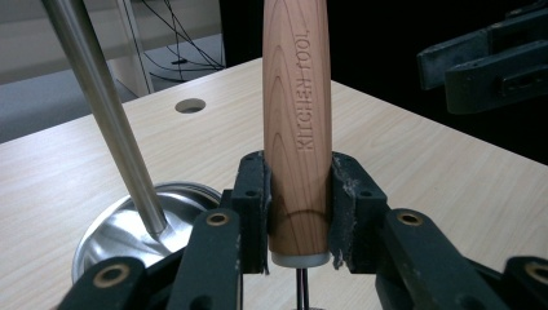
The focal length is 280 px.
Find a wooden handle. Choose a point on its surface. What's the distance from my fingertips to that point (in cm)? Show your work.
Where the fingertips would meet: pixel (298, 173), depth ≈ 11.4 cm
Wooden handle: pixel (295, 38), depth ≈ 8.1 cm
Ahead = object depth - fingertip depth = 8.1 - 11.4 = -3.3 cm
Right of the fingertips ≈ -0.3 cm
Down from the fingertips ≈ -4.2 cm
Straight-line distance = √(ahead² + right² + down²) = √((-3.3)² + (-0.3)² + (-4.2)²) = 5.3 cm
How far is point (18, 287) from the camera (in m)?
0.225
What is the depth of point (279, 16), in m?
0.082
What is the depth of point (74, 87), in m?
1.745
